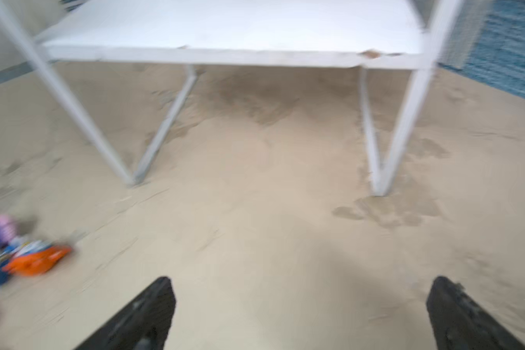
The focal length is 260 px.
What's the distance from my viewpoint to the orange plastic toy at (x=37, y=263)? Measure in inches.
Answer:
9.0 inches
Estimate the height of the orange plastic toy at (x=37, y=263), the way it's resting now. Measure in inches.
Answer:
1.1 inches
